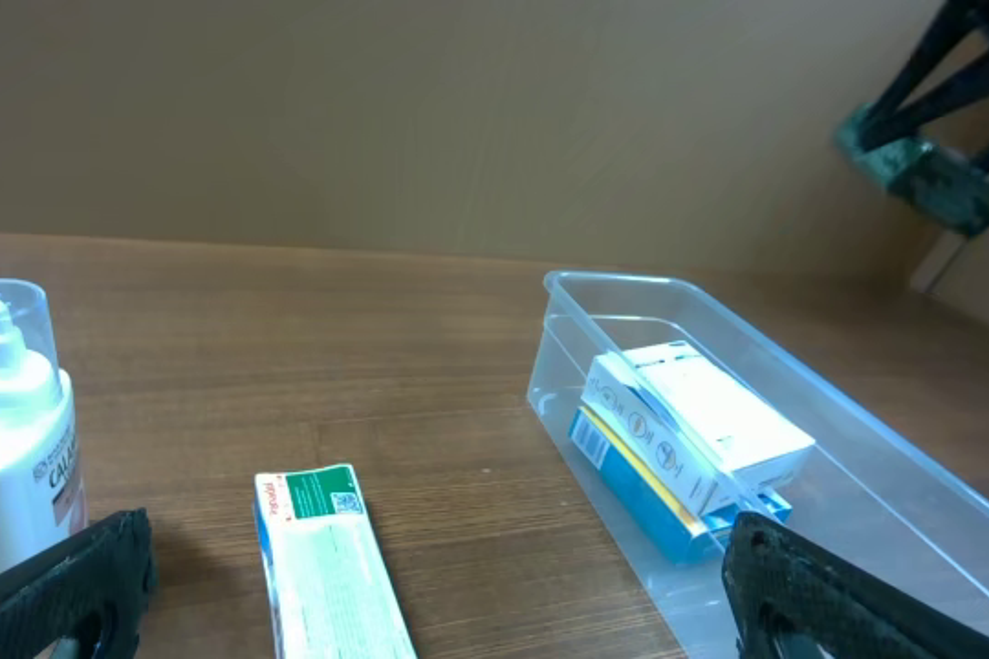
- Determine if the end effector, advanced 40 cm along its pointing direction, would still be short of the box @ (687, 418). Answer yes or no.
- No.
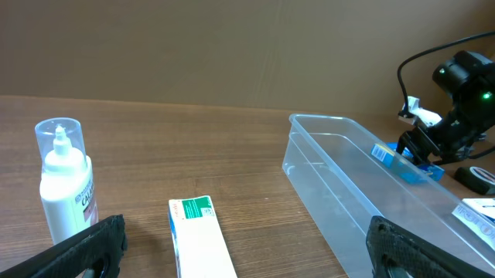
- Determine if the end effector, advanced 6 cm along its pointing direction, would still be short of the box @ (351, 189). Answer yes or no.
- Yes.
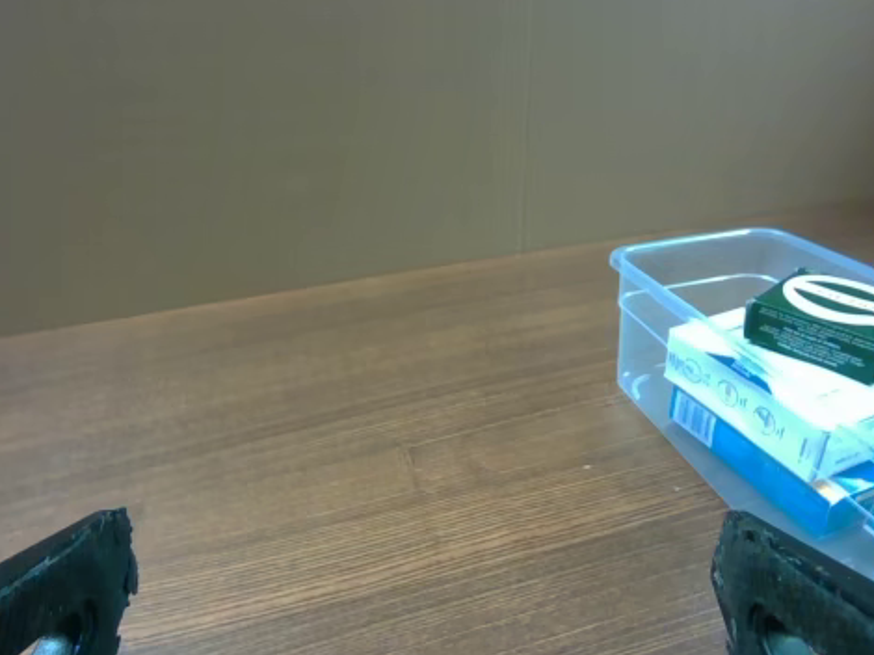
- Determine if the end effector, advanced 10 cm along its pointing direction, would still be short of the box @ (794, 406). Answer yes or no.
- Yes.
